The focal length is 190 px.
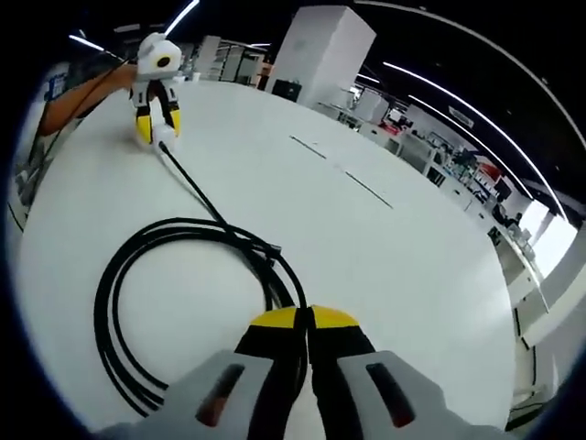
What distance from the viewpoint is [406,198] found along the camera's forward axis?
1.328 ft

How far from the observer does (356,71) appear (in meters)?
2.565

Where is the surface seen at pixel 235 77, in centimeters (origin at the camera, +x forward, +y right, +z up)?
(508.1, -240.3, 518.8)

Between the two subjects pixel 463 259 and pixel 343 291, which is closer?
pixel 343 291

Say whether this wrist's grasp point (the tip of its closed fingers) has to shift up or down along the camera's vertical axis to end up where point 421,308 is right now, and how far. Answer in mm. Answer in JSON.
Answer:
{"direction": "down", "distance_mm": 39}

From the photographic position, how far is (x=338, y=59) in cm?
216.4

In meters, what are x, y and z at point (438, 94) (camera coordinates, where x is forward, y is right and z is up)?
(3.548, 3.843, 3.675)

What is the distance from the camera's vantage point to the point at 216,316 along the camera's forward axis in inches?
4.27

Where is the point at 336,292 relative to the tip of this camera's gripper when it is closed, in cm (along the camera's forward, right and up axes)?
(2.9, 1.7, -0.4)

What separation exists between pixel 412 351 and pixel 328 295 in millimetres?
101

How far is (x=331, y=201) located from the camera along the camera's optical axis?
0.269 metres

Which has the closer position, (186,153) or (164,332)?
(164,332)

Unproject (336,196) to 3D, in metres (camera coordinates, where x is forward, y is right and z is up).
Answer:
(0.283, 0.049, 0.040)

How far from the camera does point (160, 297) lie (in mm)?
99

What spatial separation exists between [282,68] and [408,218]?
133.98 inches

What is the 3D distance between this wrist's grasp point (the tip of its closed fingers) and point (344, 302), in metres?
0.035

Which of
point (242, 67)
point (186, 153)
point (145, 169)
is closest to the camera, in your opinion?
point (145, 169)

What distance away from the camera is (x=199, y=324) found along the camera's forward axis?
0.099 metres

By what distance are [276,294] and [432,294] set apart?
0.636ft

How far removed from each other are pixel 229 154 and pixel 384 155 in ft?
2.120

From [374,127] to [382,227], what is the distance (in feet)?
7.219

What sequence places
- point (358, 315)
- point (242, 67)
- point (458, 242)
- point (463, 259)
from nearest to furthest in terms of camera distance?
point (358, 315) < point (463, 259) < point (458, 242) < point (242, 67)

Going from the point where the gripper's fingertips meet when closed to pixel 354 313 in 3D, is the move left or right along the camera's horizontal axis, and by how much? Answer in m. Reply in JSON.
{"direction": "right", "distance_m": 0.032}

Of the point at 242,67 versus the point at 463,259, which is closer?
the point at 463,259

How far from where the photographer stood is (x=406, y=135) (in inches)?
66.08

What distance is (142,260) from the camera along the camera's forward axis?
0.111 m

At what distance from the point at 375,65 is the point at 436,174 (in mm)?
4614
